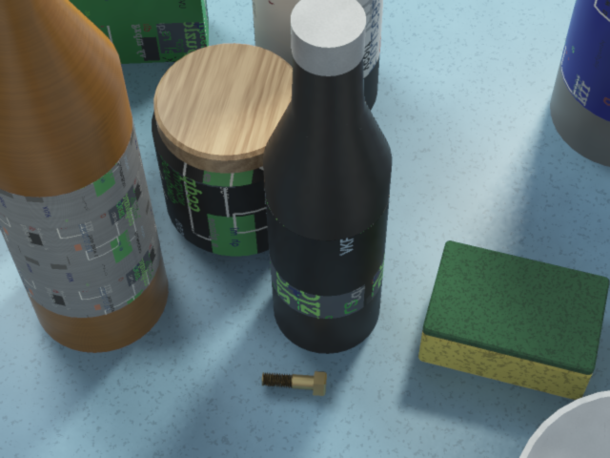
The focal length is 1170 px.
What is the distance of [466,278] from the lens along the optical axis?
622mm

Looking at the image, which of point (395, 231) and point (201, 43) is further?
point (201, 43)

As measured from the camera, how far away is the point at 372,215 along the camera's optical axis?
21.27 inches

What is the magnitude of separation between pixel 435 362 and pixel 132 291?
166 mm

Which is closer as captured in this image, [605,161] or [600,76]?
[600,76]

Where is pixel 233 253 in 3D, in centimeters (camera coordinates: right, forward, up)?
(-4.1, 66.5, -1.4)

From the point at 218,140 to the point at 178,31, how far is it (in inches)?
6.15

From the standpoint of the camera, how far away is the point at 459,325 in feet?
1.988

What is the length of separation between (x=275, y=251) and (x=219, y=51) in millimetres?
126

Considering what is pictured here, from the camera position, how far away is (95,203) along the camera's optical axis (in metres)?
0.533

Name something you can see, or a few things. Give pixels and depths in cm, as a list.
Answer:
- bottle [327, 186]: 51.6 cm
- bolt [297, 382]: 62.0 cm

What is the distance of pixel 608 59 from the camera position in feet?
2.098

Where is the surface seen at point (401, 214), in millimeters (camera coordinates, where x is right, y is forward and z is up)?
(57, 690, 9)

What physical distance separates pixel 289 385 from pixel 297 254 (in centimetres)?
9.4

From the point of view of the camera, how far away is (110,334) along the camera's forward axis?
0.627m

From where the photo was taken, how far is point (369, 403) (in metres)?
0.623

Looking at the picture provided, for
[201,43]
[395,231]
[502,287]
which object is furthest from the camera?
[201,43]

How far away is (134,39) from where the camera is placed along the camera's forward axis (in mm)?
737
